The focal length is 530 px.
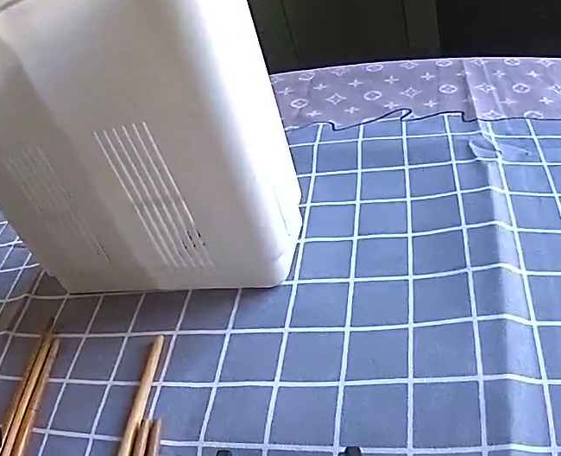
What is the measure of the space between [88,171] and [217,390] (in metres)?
0.105

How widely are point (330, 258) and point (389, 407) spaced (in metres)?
0.085

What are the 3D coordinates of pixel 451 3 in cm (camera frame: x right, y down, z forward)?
(47.2, -65.8, 136.6)

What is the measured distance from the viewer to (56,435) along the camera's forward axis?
0.209 metres

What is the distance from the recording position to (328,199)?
0.284 meters

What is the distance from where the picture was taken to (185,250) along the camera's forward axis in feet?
0.756

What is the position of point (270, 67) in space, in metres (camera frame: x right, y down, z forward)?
(-0.034, -0.564, 1.807)

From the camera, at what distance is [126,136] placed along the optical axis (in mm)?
190

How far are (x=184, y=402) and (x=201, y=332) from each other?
37mm

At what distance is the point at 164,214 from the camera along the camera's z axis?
8.60 inches

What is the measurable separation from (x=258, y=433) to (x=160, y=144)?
0.371 feet

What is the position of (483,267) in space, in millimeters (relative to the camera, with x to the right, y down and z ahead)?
(87, 14, 218)

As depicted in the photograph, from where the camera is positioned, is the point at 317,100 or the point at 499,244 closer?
the point at 499,244

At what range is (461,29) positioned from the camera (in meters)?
1.381

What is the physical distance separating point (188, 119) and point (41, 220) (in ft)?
0.335

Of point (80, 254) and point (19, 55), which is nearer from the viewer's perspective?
point (19, 55)

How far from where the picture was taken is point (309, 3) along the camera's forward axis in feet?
5.497

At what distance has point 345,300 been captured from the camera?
0.745ft

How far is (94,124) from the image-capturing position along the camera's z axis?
18.9cm

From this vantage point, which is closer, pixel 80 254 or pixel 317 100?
pixel 80 254

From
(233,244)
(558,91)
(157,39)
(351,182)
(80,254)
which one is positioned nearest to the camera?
(157,39)

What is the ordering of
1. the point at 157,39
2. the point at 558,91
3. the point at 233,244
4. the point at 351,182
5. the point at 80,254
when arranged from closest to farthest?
the point at 157,39
the point at 233,244
the point at 80,254
the point at 351,182
the point at 558,91
